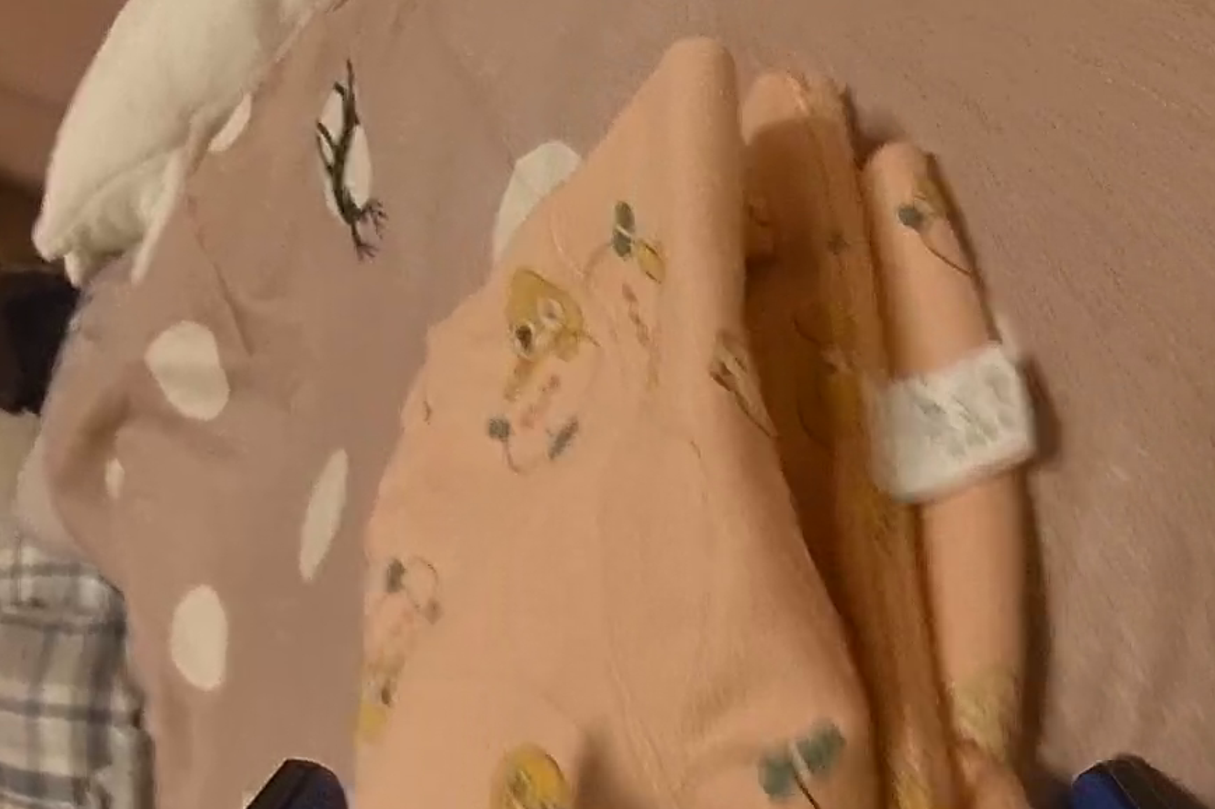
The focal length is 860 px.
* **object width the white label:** 25 millimetres
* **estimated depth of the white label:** 124 millimetres
